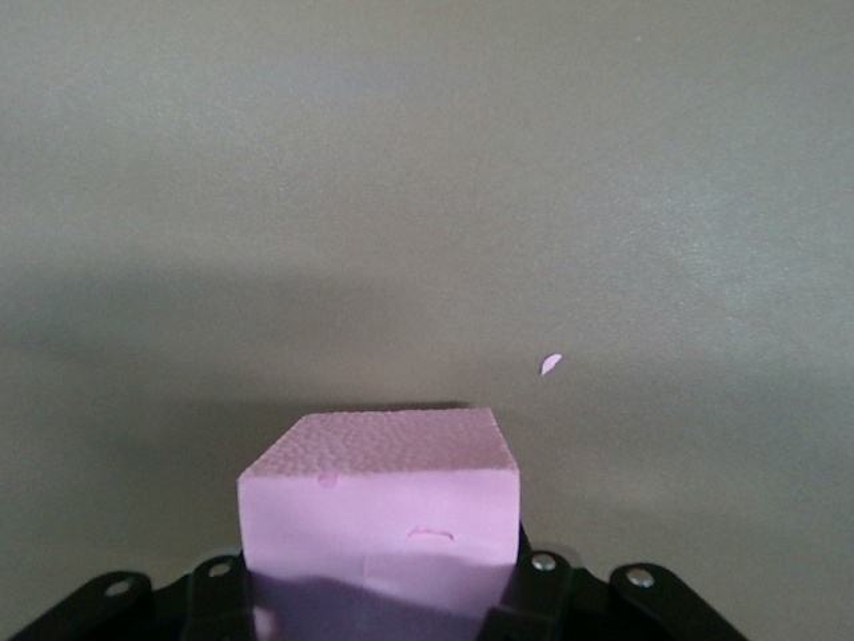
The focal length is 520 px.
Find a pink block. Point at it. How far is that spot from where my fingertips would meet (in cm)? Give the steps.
Where the fingertips would meet: at (396, 510), depth: about 16.4 cm
Pink block: at (380, 514), depth: about 10.7 cm
Forward = object depth - fingertip depth = 10.7 - 16.4 = -5.7 cm
Right of the fingertips: about 0.1 cm
Down from the fingertips: about -2.0 cm
Total distance = sqrt(forward^2 + right^2 + down^2) = sqrt((-5.7)^2 + 0.1^2 + (-2.0)^2) = 6.0 cm
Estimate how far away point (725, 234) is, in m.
0.169
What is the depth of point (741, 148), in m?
0.167
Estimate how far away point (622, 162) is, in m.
0.169
